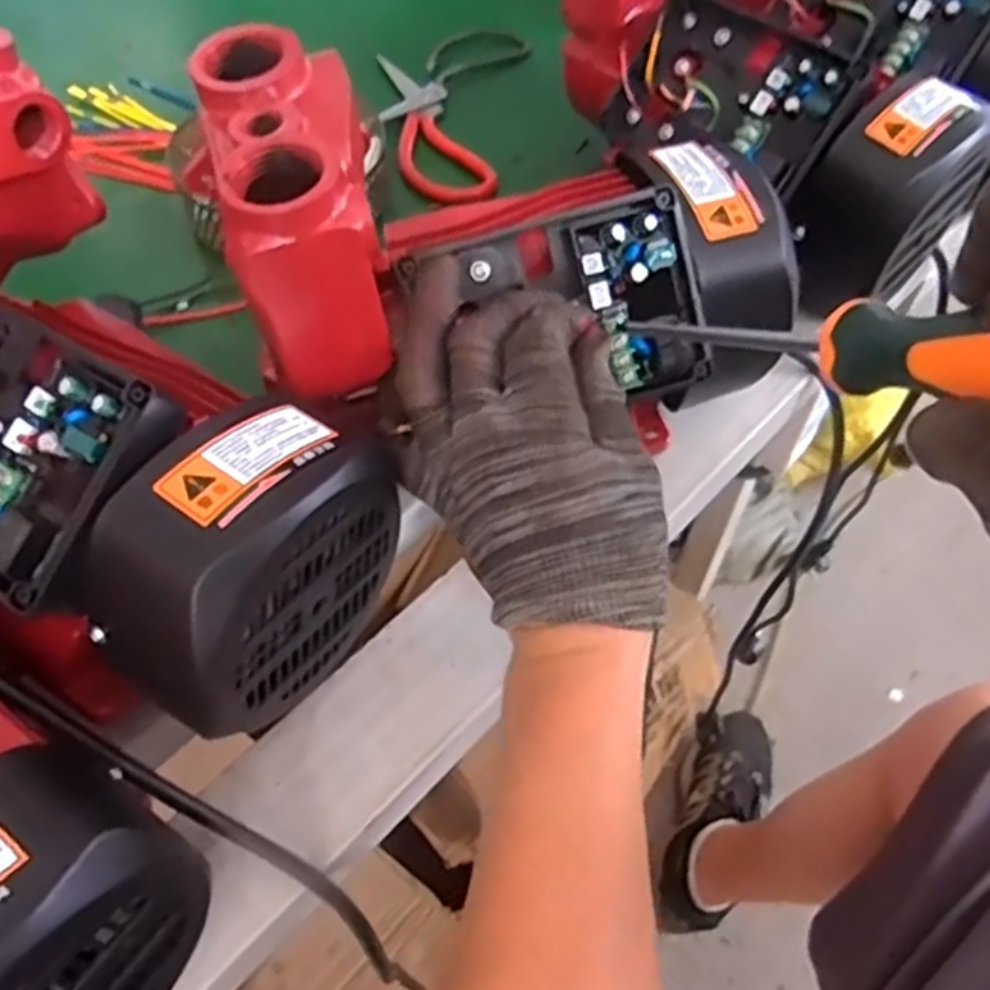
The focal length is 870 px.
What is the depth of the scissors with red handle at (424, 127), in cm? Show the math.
Edge pixels: (460, 32), (460, 203)
True size ≈ 12.8 cm
Size in pixels = 203 − 32 = 171 px
Depth = focal length × true size / size in pixels = 870 × 12.8 / 171 = 65.1 cm
